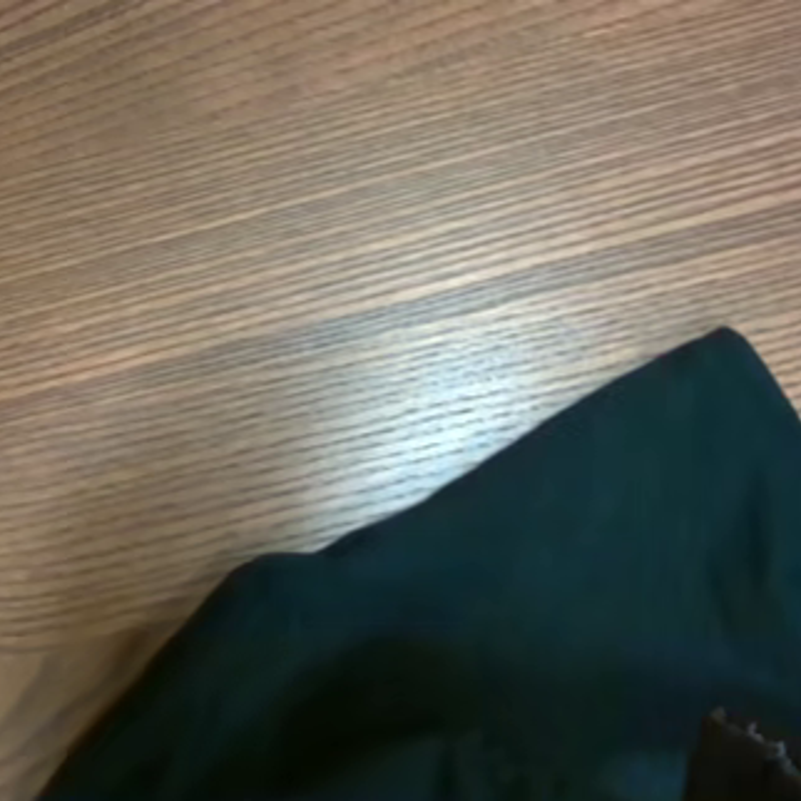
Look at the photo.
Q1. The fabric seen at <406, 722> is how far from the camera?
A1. Estimated at 272 millimeters.

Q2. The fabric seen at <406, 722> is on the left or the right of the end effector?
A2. I'd say right.

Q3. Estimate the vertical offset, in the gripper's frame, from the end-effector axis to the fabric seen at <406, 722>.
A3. It's 130 millimeters down in the gripper's frame.

